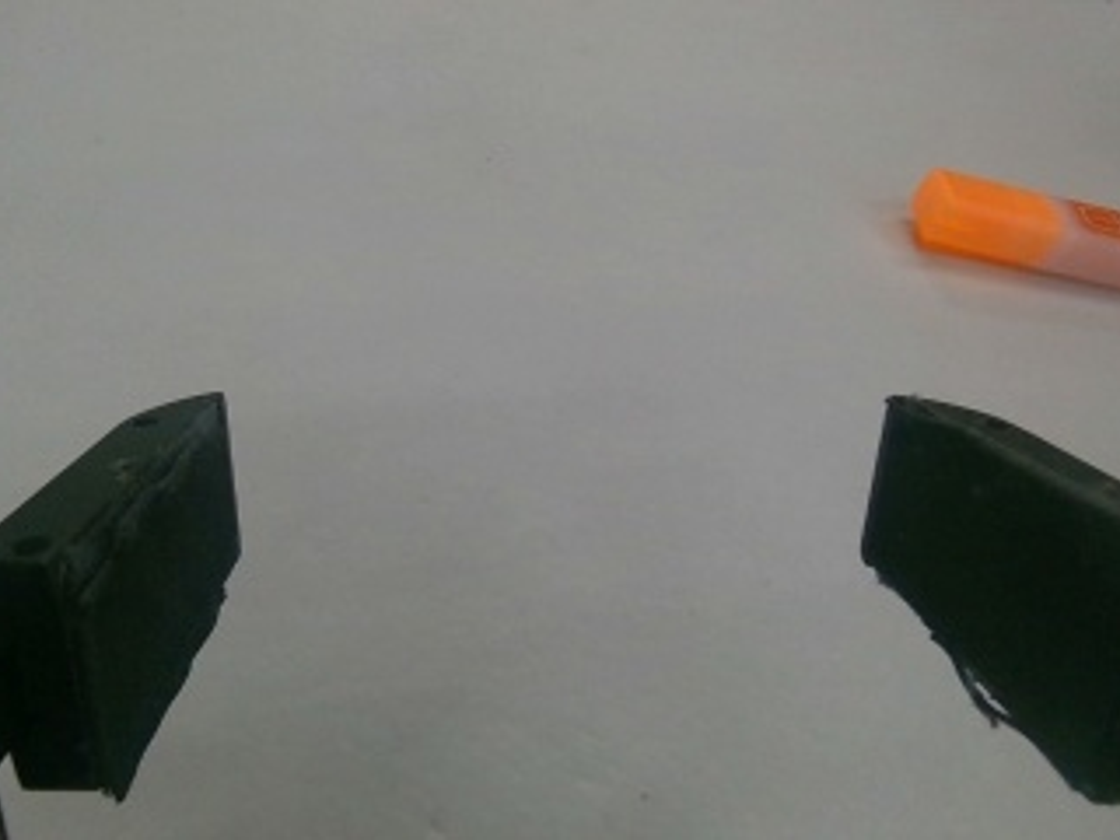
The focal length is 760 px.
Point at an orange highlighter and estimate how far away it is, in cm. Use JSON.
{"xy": [985, 218], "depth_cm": 23.2}
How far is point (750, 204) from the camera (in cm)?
25.4
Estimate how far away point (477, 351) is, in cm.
19.4
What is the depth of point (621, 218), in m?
0.240
